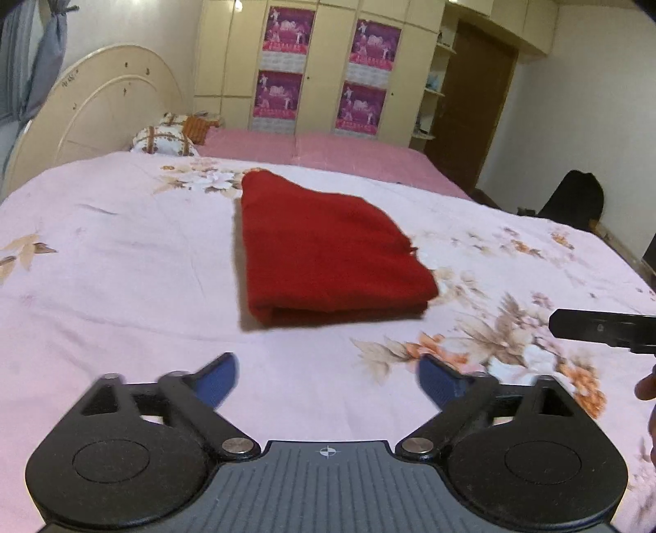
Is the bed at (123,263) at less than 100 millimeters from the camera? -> No
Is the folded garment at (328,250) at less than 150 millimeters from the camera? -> No
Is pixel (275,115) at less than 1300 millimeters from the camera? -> No
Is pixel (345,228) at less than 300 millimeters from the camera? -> No
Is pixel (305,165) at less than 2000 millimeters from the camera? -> Yes
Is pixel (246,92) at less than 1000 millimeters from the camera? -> No
